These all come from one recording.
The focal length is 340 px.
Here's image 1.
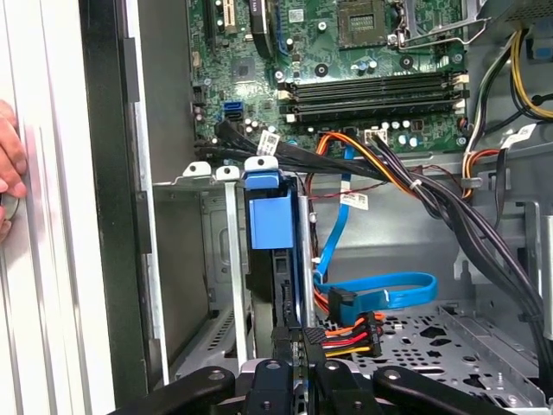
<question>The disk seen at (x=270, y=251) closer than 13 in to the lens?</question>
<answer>Yes.</answer>
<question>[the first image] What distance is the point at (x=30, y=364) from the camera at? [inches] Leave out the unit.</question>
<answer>14.5</answer>
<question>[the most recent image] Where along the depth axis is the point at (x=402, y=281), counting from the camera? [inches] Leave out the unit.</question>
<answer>8.1</answer>
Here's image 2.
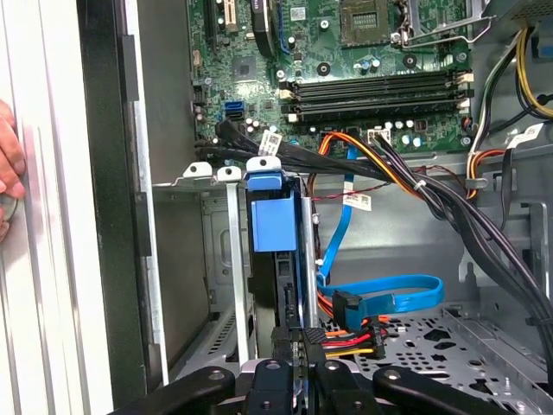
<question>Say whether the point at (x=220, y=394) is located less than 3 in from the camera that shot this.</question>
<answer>No.</answer>
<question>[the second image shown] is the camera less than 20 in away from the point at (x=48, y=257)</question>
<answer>Yes.</answer>
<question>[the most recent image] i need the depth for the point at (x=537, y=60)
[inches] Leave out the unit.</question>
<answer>11.7</answer>
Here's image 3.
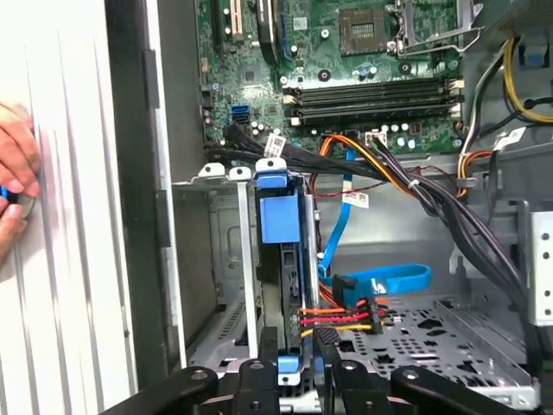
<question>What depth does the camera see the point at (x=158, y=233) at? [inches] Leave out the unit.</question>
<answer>7.4</answer>
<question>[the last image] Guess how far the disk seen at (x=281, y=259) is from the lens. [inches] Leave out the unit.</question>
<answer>7.9</answer>
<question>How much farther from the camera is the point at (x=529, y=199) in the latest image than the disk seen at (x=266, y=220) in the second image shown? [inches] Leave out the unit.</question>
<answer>2.2</answer>
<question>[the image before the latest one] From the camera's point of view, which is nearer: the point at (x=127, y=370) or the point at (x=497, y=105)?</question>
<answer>point at (x=127, y=370)</answer>
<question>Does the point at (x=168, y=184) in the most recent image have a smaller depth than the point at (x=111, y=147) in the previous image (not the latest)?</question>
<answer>No.</answer>
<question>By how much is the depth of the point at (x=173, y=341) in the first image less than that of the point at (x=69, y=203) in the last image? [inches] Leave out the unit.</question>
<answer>5.9</answer>
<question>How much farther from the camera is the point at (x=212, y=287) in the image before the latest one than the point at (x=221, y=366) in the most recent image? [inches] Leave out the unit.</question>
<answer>4.8</answer>
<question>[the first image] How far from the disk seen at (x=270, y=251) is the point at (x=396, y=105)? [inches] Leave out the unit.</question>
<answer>7.2</answer>
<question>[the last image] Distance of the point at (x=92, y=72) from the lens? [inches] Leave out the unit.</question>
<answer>14.4</answer>
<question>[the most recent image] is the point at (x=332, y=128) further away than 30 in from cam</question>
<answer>No.</answer>
